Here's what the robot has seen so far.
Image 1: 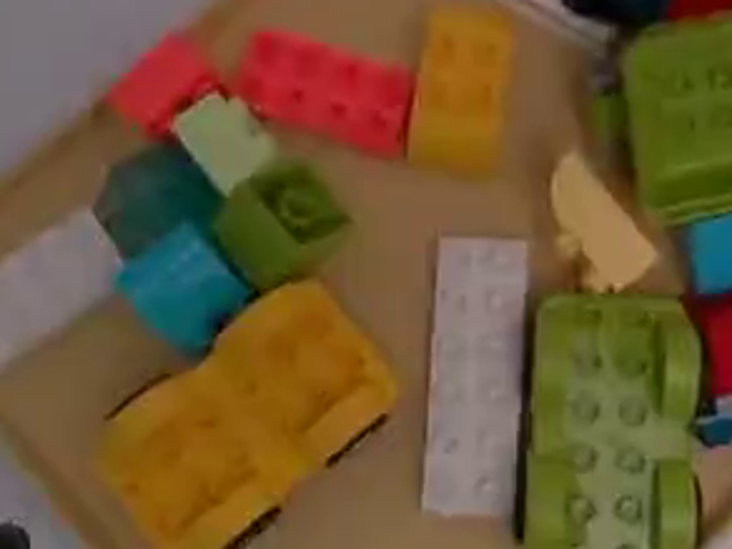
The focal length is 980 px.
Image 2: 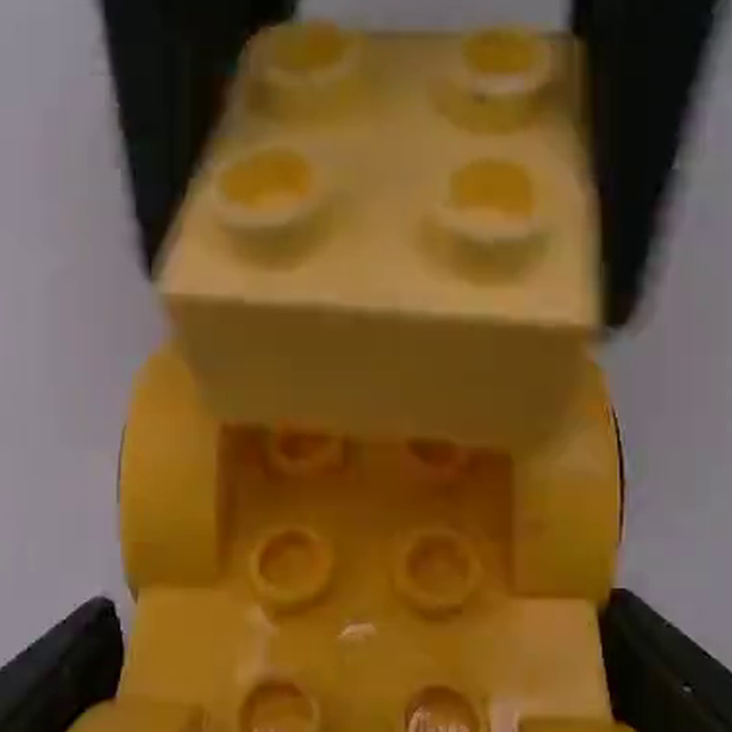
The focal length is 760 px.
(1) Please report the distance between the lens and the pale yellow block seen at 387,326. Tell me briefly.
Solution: Around 61 mm.
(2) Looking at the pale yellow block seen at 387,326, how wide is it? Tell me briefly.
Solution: Just about 35 mm.
